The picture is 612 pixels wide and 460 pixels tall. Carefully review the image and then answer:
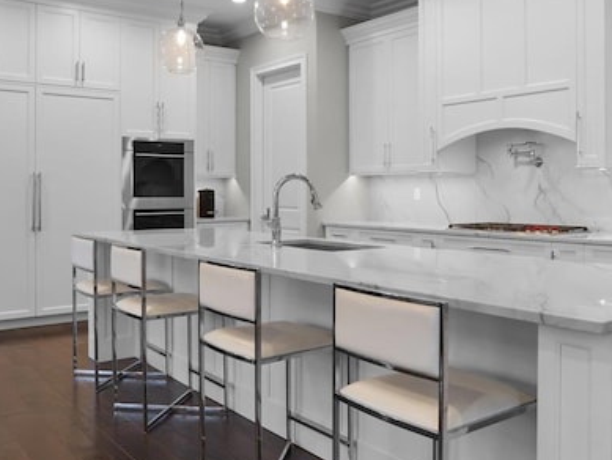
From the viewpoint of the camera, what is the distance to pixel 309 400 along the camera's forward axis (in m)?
3.01

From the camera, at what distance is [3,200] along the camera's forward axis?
5.51 metres

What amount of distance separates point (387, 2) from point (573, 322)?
505cm

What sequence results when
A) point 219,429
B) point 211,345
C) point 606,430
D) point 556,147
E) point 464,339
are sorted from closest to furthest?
point 606,430
point 464,339
point 211,345
point 219,429
point 556,147

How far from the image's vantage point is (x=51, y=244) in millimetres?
5740

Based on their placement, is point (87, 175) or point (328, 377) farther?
point (87, 175)

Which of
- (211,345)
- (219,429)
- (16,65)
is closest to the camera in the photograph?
(211,345)

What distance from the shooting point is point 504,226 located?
4.76 metres

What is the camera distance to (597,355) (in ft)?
5.23

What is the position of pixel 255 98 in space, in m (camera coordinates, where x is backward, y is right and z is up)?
(-6.94, -0.54, 1.42)

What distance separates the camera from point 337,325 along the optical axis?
2130mm

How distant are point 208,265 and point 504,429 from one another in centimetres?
134

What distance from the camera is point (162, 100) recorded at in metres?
6.29

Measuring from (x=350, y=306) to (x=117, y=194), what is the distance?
4.47 meters

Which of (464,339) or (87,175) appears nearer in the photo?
(464,339)

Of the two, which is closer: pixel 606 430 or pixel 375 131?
pixel 606 430

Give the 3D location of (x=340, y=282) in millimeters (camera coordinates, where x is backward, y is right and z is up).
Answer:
(-2186, 116, -174)

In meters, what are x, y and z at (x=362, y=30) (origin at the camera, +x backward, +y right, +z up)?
(-5.99, 0.53, 1.87)

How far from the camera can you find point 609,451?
1.61 metres

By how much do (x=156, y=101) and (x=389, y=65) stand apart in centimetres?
226

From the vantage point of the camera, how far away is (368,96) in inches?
237

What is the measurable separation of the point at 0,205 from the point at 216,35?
318cm

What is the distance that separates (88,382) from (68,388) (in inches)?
6.3
